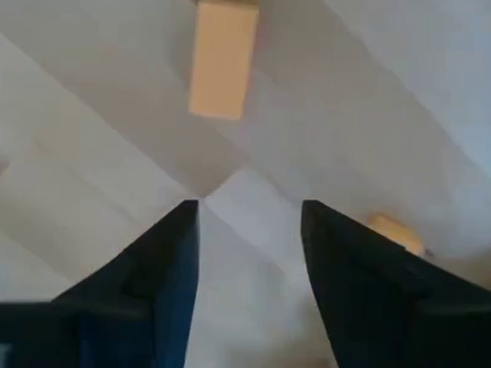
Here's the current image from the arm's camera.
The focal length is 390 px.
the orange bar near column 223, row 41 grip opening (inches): 1.2
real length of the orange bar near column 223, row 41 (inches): 2.4
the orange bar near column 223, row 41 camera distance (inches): 7.9
